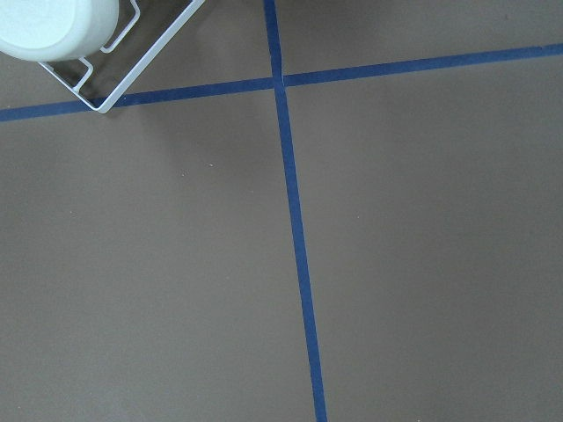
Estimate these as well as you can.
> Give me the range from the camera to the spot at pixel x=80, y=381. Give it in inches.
Maybe 14.1 inches.
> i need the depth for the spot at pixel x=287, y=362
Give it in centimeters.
The camera is 36.5 centimeters from the spot at pixel x=287, y=362.
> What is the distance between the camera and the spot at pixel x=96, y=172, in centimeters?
About 34.9 centimeters.
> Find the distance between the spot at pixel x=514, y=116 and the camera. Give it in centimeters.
About 36.0 centimeters from the camera.
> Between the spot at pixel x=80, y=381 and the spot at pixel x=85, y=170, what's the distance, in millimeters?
About 185 millimeters.
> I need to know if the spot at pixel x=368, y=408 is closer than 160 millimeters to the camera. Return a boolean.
False
